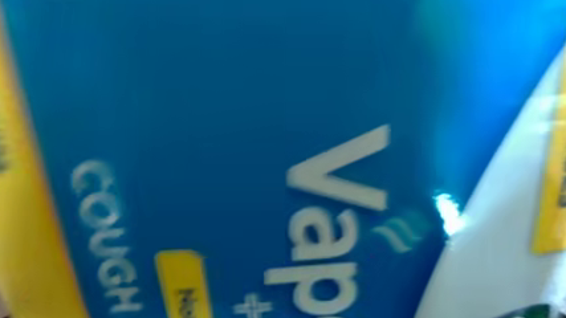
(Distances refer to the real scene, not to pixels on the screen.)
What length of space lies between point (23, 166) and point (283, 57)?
0.032 m

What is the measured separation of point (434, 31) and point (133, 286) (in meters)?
0.047

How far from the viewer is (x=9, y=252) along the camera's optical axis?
53mm

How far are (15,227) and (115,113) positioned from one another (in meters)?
0.020

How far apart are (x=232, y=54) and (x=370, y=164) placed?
2.0cm

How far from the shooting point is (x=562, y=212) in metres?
0.053

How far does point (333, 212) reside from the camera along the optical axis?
0.171 feet

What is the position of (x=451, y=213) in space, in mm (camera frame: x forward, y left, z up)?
(53, -21, -7)

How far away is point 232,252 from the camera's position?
54 millimetres

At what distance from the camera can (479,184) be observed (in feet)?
0.169

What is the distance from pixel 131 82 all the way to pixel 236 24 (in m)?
0.013

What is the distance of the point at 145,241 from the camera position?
5.3 cm

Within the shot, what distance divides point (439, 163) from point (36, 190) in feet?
0.155

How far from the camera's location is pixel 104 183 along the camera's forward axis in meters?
0.050

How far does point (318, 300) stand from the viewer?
5.7 cm

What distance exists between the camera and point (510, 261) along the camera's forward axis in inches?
2.20

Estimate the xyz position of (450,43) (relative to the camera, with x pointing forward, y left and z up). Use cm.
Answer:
(4.5, -1.8, 1.2)

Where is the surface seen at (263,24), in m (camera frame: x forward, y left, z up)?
(0.044, 0.002, 0.014)
